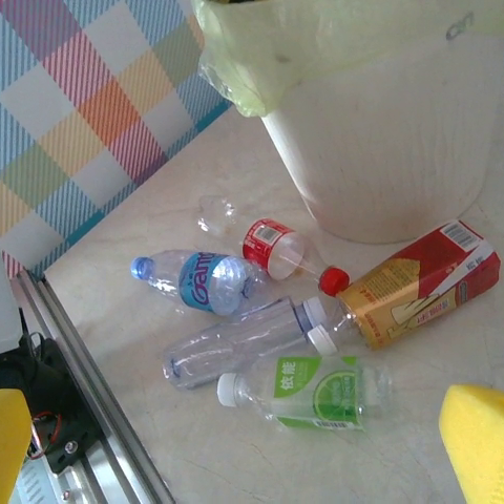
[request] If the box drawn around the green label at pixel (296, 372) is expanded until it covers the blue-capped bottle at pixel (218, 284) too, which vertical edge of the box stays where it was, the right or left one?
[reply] right
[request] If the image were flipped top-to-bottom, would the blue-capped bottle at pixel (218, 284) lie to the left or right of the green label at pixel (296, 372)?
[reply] left
